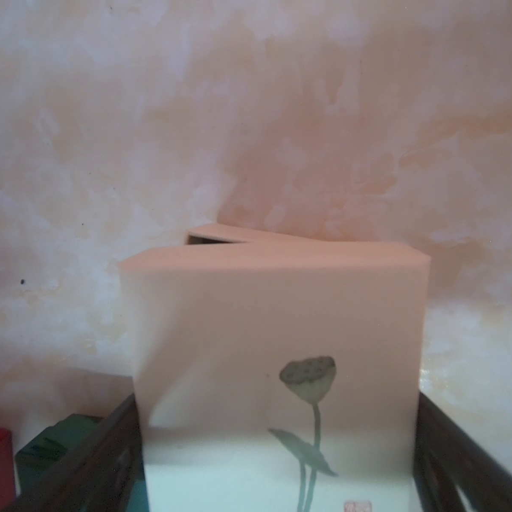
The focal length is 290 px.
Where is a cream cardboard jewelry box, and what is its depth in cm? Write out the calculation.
Location: (281, 425)
Edge pixels: (133, 377), (418, 377)
Size in pixels = 418 - 133 = 285 px
Real size ≈ 7.5 cm
Distance from the camera = focal length * real size / size in pixels = 290 * 7.5 / 285 = 7.6 cm
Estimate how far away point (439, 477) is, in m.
0.080
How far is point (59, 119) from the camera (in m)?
0.148
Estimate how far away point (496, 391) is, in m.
0.134
